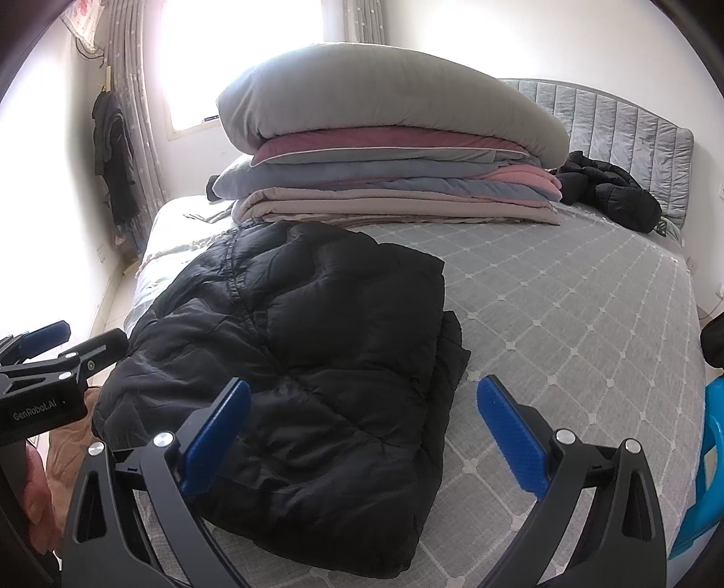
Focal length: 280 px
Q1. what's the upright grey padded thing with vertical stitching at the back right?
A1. a headboard

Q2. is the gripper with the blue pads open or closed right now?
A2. it's open, with the two fingers spread apart.

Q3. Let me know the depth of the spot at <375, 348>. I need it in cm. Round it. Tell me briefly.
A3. The estimated depth of the spot at <375, 348> from the camera is 21cm.

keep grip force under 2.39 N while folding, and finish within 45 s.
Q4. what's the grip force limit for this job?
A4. the grip force should stay under 2.39 N.

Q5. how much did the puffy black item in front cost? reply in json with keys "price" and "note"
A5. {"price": null, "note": "can't tell the price from the photo"}

